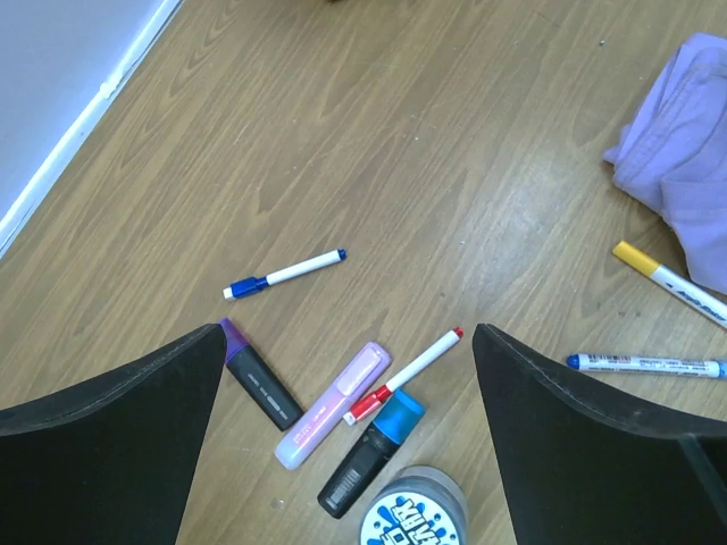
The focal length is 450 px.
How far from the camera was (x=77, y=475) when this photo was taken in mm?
76

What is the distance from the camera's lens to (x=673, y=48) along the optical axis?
35.6cm

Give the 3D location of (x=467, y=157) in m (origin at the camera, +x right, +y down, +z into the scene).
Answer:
(0.085, -0.102, 0.376)

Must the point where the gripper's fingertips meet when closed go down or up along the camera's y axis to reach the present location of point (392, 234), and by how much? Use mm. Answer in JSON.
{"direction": "up", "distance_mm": 55}

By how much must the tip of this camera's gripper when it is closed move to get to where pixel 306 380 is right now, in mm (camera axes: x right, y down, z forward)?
(-43, 66, 218)

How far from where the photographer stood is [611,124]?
354mm

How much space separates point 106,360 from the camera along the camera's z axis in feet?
1.366

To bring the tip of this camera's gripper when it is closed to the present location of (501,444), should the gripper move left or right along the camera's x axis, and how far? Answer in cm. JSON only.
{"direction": "right", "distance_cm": 4.3}

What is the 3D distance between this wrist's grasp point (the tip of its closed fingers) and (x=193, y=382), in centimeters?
5.0

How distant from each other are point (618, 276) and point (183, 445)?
12.61 inches

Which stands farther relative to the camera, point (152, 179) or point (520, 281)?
point (152, 179)

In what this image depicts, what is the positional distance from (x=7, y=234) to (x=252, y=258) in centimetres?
30.1

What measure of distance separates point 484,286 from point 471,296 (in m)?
0.013

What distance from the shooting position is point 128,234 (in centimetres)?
44.2

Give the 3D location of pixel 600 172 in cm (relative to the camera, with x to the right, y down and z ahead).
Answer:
(18.4, -8.3, 34.8)

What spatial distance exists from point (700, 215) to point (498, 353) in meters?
0.256

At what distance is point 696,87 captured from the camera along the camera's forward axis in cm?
31.5

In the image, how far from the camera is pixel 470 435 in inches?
12.95

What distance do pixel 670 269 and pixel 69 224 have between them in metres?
0.553

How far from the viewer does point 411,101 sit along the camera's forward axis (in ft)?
1.312

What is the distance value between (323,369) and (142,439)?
10.70 inches

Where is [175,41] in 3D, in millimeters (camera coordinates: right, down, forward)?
(-210, -260, 484)

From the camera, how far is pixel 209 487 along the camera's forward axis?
14.43 inches

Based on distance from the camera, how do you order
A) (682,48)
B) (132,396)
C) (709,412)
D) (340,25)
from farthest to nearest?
(340,25) → (682,48) → (709,412) → (132,396)

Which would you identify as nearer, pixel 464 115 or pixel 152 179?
pixel 464 115

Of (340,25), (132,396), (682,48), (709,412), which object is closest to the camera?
(132,396)

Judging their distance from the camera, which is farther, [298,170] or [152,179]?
[152,179]
